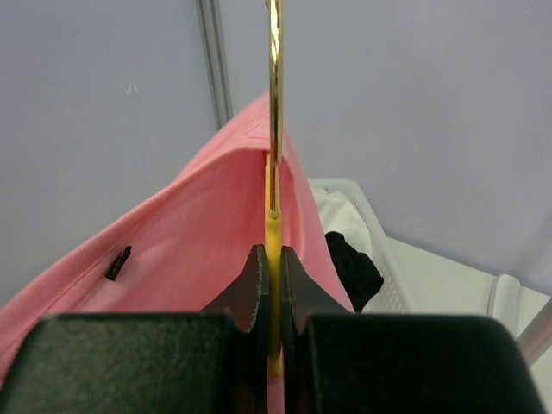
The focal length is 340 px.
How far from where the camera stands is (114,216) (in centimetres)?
62.4

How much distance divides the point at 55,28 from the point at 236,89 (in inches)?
12.59

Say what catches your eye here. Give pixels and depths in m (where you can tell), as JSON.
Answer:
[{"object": "metal hook", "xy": [273, 86]}, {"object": "shirt", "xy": [352, 224], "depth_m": 0.519}]

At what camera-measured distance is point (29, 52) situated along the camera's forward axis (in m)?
0.45

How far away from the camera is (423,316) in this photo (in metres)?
0.03

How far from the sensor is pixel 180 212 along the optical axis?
18.0cm

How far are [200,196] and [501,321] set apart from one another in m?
0.47

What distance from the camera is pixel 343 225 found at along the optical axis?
52.4 cm

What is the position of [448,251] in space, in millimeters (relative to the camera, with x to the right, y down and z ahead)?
(292, 71, 582)

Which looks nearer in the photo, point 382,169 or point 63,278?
point 63,278

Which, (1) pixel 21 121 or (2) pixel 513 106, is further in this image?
(1) pixel 21 121

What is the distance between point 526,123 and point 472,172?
0.304ft

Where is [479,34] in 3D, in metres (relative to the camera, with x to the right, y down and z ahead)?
(0.242, -0.213, 0.403)

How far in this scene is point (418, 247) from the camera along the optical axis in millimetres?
616

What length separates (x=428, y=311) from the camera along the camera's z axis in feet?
1.63

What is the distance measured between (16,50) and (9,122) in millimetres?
94

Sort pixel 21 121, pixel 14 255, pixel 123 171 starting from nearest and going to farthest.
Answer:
pixel 21 121 → pixel 14 255 → pixel 123 171

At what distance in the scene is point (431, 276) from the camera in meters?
0.55
